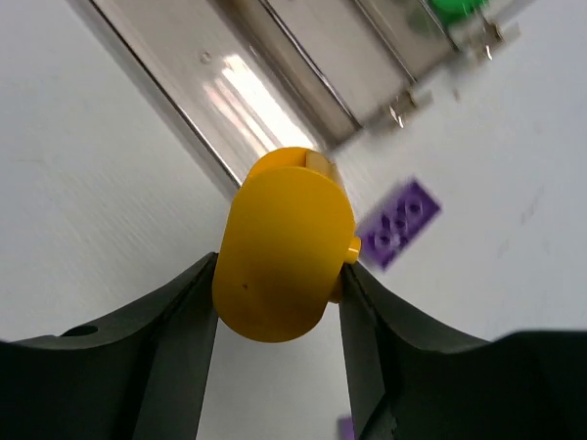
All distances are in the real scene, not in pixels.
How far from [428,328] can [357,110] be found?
23.5 centimetres

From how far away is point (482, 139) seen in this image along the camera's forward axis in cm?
30.0

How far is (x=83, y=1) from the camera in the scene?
0.871 feet

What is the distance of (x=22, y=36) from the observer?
10.32 inches

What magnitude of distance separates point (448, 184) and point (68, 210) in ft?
0.924

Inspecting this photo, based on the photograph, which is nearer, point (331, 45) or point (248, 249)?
point (248, 249)

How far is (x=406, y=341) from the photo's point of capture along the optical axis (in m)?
0.066

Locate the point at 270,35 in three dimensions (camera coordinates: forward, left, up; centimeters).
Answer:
(27.8, 1.7, 13.4)

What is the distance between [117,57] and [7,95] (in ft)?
0.259

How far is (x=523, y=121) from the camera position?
303 millimetres

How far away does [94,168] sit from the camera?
270mm

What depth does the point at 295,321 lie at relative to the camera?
0.127m

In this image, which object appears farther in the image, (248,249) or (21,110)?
(21,110)

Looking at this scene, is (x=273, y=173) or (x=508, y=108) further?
(x=508, y=108)

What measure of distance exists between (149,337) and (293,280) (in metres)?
0.054

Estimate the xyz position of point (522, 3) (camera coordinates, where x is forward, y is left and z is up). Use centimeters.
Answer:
(29.9, -18.2, 17.2)

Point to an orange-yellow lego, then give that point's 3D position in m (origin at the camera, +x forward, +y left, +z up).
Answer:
(283, 258), at (0.118, 0.003, -0.012)

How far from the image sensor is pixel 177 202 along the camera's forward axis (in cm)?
27.6
